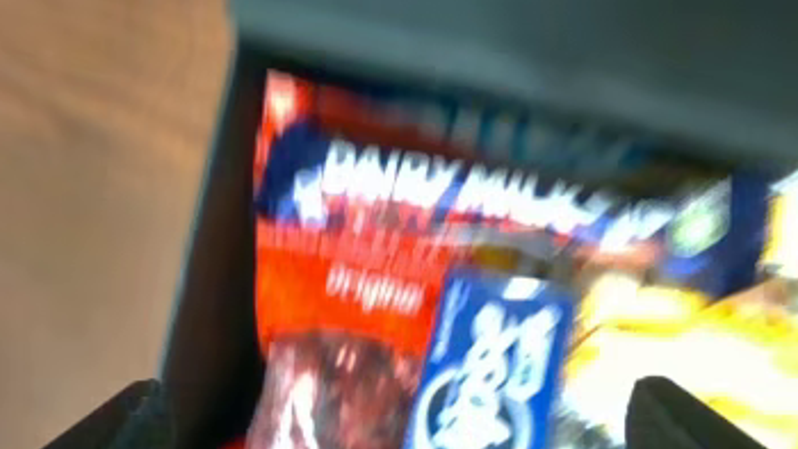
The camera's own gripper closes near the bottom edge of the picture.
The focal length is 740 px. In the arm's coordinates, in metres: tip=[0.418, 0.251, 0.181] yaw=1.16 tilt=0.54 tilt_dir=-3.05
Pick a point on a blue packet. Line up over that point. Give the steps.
Blue packet: pixel (502, 320)
Where the gripper would land: (506, 308)
Error right in the picture ≈ -0.002 m
Error up in the picture ≈ -0.003 m
Picture right, in the arm's axes = (cos(yaw), sin(yaw)) = (cos(1.16), sin(1.16)) = (0.399, 0.917)
Picture up, in the arm's axes = (-sin(yaw), cos(yaw)) = (-0.917, 0.399)
Move = error right × picture right + error up × picture up = -0.002 × (0.399, 0.917) + (-0.003) × (-0.917, 0.399) = (0.002, -0.003) m
Goal = tip + move = (0.418, 0.251) + (0.002, -0.003) = (0.420, 0.248) m
Length of the move = √(0.002² + (-0.003)²) = 0.004 m
Lined up already (within 0.02 m)? 0.004 < 0.02, so yes
